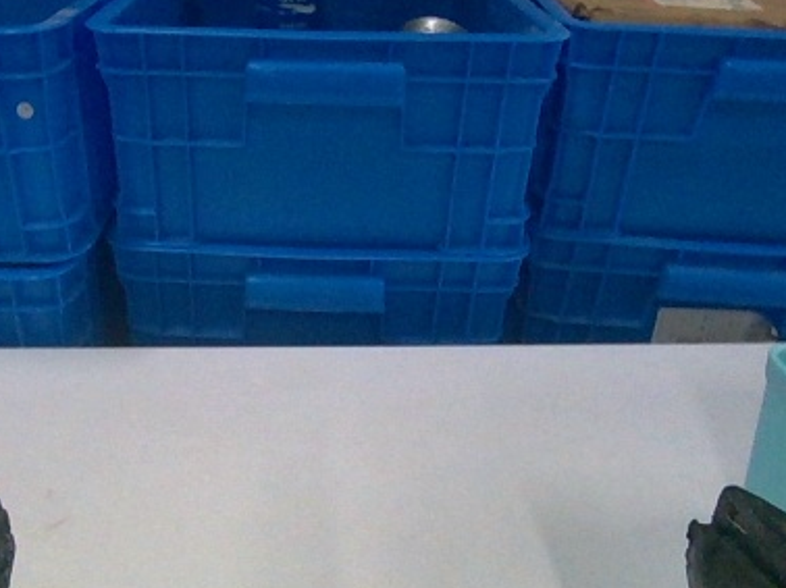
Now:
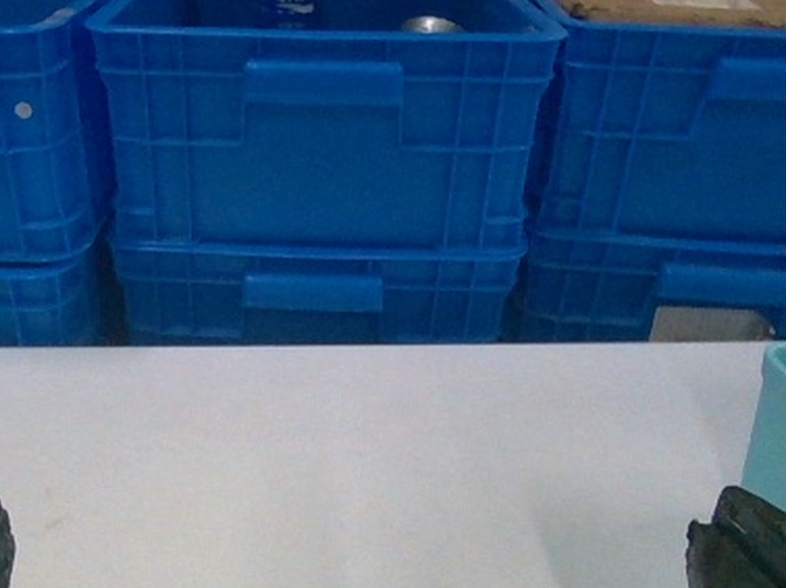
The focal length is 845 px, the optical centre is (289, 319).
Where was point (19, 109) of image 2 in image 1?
[21, 109]
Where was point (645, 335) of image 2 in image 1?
[647, 336]
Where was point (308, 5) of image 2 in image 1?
[310, 5]
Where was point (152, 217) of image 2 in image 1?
[154, 217]
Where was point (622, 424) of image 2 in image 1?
[625, 426]
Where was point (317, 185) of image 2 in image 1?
[318, 186]
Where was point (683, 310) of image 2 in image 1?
[685, 311]
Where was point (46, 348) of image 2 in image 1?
[47, 348]
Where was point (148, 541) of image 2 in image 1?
[149, 542]
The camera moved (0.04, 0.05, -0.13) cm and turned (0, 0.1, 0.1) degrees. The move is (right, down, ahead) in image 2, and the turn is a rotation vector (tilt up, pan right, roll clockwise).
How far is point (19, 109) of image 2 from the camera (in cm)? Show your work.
Match in image 1: (21, 109)
Lens distortion: small
Without the rotation = (21, 109) rotated by (0, -0.1, -0.1) degrees = (19, 109)
Disparity in x = 19 - 19 = 0 px, too small to triangulate
Depth by eye ~ 53.2 cm
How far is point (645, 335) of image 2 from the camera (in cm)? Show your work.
Match in image 1: (647, 336)
Lens distortion: small
Without the rotation = (647, 336) rotated by (0, -0.1, -0.1) degrees = (645, 335)
Disparity in x = 645 - 645 = 0 px, too small to triangulate
Depth by eye ~ 69.4 cm
